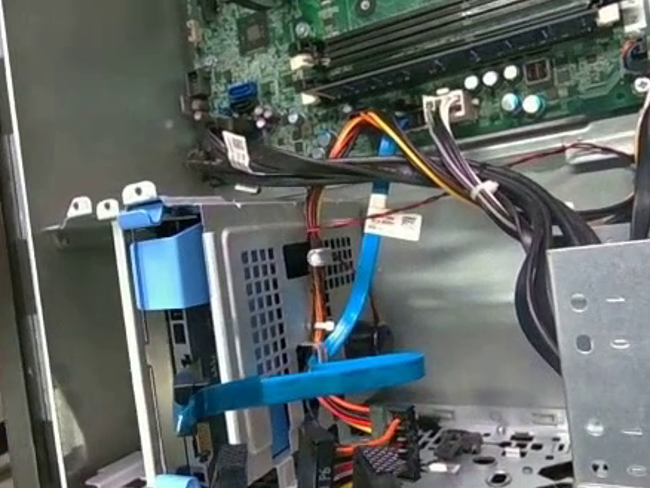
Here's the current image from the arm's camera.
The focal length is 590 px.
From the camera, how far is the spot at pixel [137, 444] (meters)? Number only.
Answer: 0.292
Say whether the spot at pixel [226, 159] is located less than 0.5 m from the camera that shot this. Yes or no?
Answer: yes
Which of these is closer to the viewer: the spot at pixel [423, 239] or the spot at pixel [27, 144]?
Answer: spot at pixel [27, 144]
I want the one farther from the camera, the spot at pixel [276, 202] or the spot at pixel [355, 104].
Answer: spot at pixel [355, 104]
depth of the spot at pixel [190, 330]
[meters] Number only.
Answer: 0.217
